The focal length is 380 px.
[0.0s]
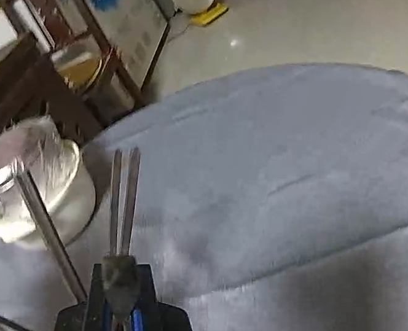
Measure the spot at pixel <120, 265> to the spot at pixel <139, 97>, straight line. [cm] About 172.6 cm
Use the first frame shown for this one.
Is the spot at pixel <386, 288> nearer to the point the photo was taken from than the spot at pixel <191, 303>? Yep
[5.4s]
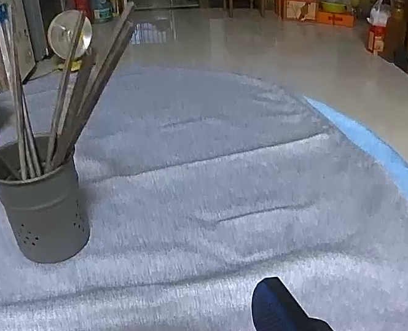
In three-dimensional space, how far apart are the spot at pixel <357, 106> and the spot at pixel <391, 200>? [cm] About 196.2 cm
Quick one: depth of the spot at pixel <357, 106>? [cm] About 218.6 cm
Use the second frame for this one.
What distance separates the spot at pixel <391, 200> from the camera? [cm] About 41.1 cm
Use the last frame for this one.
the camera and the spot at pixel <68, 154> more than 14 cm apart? Yep
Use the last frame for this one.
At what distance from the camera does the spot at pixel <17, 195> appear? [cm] About 28.9 cm
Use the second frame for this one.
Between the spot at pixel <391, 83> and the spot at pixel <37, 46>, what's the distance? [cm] About 270.2 cm
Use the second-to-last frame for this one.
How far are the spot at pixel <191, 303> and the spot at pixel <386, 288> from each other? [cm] About 20.2 cm
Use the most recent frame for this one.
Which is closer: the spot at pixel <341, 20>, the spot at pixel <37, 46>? The spot at pixel <37, 46>
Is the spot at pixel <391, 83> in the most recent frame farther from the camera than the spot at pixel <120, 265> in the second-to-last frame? Yep
